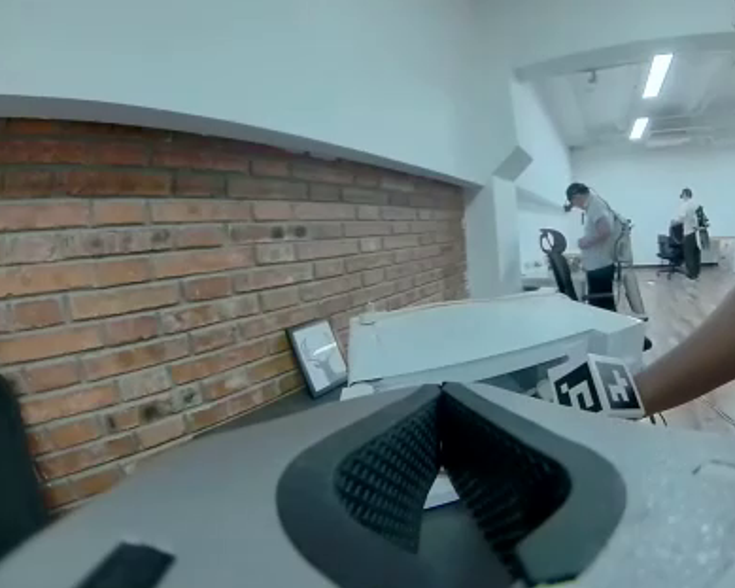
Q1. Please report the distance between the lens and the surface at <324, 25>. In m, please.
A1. 0.589 metres

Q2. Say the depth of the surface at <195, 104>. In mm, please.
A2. 450 millimetres

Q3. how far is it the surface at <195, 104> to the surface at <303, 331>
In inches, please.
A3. 23.7 inches

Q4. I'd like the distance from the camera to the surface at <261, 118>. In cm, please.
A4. 54.6 centimetres

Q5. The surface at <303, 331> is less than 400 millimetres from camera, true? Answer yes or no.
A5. no

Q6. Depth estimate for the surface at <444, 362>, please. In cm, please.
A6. 35.8 centimetres

